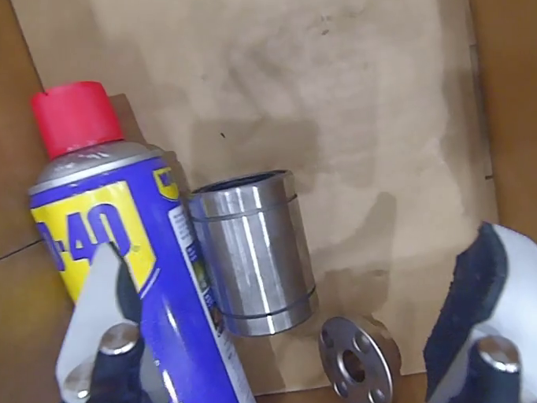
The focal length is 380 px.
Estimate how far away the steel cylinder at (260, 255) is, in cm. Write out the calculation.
Physical span ≈ 4.6 cm
Opposite edges: (206, 266), (306, 246)
Apparent span = √((306 - 206)² + (266 - 246)²) = 102 px
Depth = focal length · physical span / apparent span = 380 · 4.6 / 102 = 17.1 cm
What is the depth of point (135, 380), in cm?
8.2
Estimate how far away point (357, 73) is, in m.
0.180
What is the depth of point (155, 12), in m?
0.180
